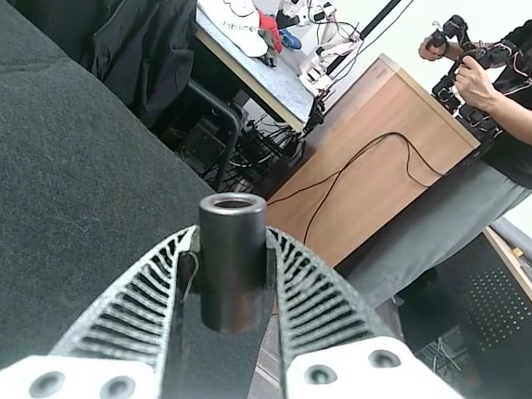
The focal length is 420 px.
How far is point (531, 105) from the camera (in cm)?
115.7
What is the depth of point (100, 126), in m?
0.37
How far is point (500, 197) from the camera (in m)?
1.33
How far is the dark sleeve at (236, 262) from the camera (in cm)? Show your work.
True size ≈ 2.0 cm
Endpoints: (199, 262), (266, 262)
Apparent size = 266 - 199 = 67 px
Distance = focal length × true size / apparent size = 420 × 2.0 / 67 = 12.5 cm
